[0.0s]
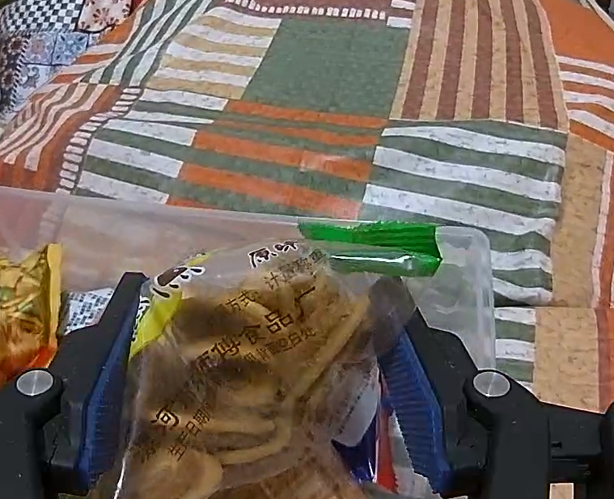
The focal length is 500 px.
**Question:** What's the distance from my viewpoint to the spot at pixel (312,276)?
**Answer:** Looks like 10.3 centimeters.

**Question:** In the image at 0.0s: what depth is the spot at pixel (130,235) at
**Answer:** Looks like 21.9 centimeters.

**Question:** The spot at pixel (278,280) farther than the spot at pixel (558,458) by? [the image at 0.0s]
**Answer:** By about 3.2 centimeters.

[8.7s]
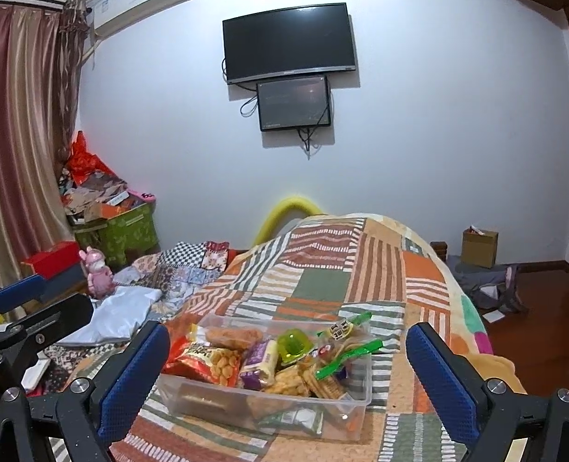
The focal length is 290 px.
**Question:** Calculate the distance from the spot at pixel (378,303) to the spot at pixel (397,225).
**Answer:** Approximately 42.6 centimeters.

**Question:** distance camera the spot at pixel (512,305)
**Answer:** Looks like 115.2 centimeters.

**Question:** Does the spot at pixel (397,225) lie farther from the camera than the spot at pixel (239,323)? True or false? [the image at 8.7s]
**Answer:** True.

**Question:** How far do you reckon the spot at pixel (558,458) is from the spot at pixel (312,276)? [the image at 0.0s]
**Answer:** It comes to 6.1 centimeters.

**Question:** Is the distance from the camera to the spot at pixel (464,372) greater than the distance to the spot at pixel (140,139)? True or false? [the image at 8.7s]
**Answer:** False.

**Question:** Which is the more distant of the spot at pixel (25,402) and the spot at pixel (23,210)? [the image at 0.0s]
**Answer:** The spot at pixel (23,210), I'd say.

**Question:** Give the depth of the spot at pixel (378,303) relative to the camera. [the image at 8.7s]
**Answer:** Somewhere near 51.4 centimeters.

